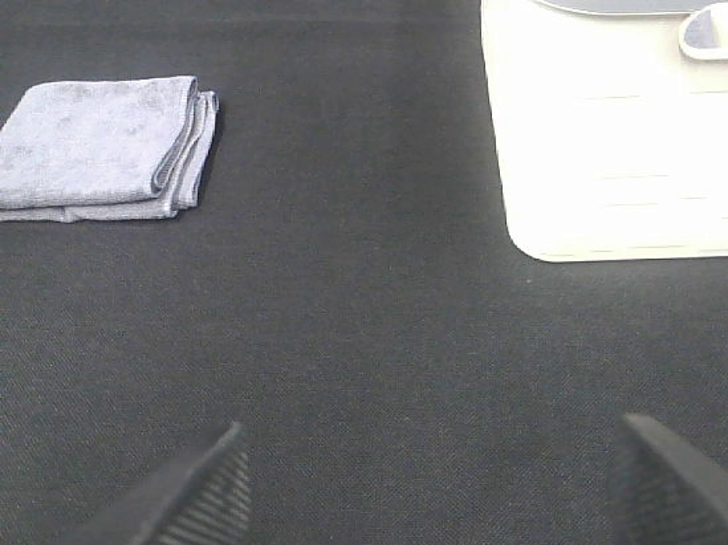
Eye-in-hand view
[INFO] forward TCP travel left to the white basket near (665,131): 27cm
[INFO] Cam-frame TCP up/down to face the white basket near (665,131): up
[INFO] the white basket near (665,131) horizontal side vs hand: right
